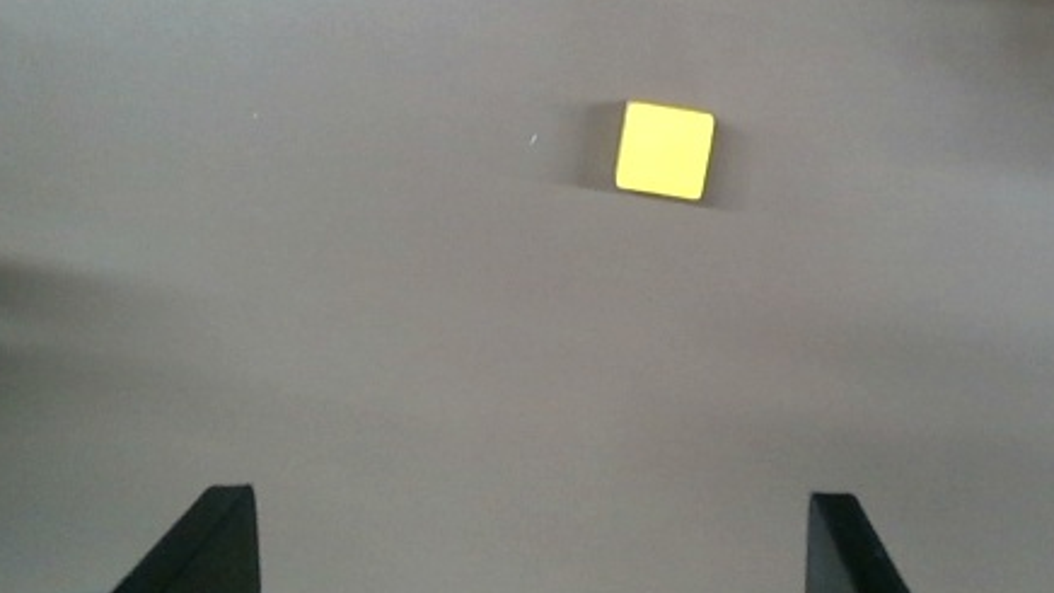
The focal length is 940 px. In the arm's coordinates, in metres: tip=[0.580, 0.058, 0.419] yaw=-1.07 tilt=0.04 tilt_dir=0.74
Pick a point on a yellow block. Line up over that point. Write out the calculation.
Yellow block: at (666, 148)
Going straight down, the gripper lands at: (585, 215)
Error right in the picture ≈ 0.047 m
Error up in the picture ≈ 0.044 m
Picture right, in the arm's axes = (cos(yaw), sin(yaw)) = (cos(-1.07), sin(-1.07)) = (0.480, -0.877)
Picture up, in the arm's axes = (-sin(yaw), cos(yaw)) = (0.877, 0.480)
Move = error right · picture right + error up · picture up = 0.047 · (0.480, -0.877) + 0.044 · (0.877, 0.480) = (0.061, -0.020) m
New position = tip + move = (0.580, 0.058) + (0.061, -0.020) = (0.641, 0.038) m
Distance to move = √(0.061² + (-0.020)²) = 0.064 m
Lined up to begin with (within 0.02 m)? 0.064 ≥ 0.02, so no
